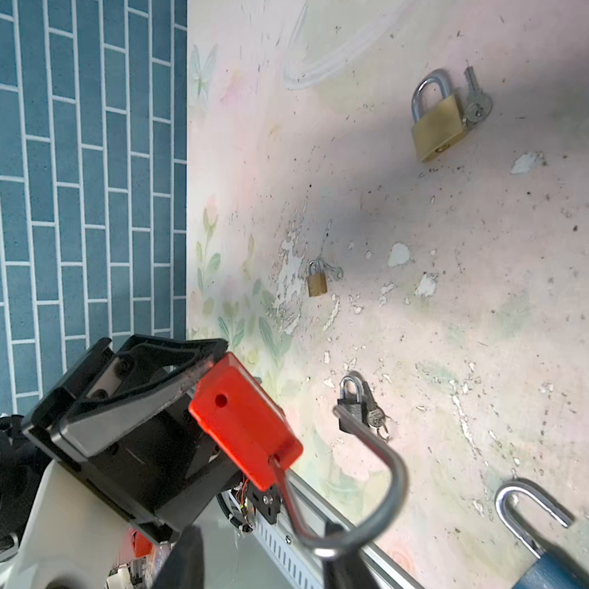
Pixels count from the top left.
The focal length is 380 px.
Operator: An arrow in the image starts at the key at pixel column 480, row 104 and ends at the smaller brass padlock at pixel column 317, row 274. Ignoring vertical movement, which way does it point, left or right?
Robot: left
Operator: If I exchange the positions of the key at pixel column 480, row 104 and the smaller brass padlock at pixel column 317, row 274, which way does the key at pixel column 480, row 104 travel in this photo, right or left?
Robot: left
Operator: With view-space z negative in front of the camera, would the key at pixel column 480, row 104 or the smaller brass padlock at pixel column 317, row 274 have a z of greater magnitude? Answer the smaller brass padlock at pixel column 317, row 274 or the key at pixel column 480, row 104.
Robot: the smaller brass padlock
